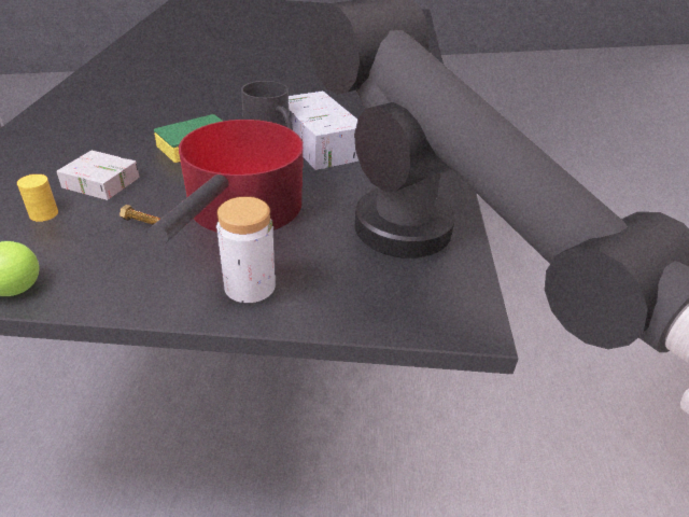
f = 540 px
(1) the depth at the point at [36, 275]?
Solution: roughly 0.629 m
(2) camera to the point at [300, 339] distance pls
Solution: roughly 0.598 m
(3) Tell me how far it is between the point at [369, 203] and the cylinder at [38, 197].
Solution: roughly 0.448 m
(4) How far from the camera would you say the bolt at [138, 215] is?
Solution: roughly 0.749 m
(5) Which of the two, the box at [98, 175] or the point at [86, 399], is further from the camera?
Solution: the point at [86, 399]
(6) Quick one: the point at [617, 373] or the point at [108, 189], which is farther out from the camera?
Solution: the point at [617, 373]
(7) depth of the cylinder at [38, 197]
Solution: roughly 0.730 m
(8) Estimate the camera's range to the point at [24, 394].
Solution: roughly 1.299 m
